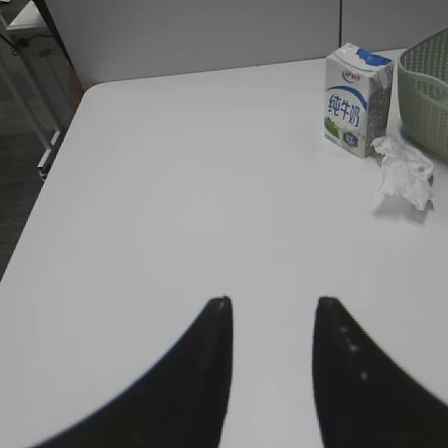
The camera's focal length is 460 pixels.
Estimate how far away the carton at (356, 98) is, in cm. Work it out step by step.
True size ≈ 11.4 cm
Endpoints: (352, 152), (361, 48)
Apparent size = sqrt((361 - 352)^2 + (152 - 48)^2) = 104 px
Depth = focal length * true size / apparent size = 460 * 11.4 / 104 = 50.4 cm
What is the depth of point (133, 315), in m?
0.41
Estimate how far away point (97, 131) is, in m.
0.62
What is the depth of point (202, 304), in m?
0.42
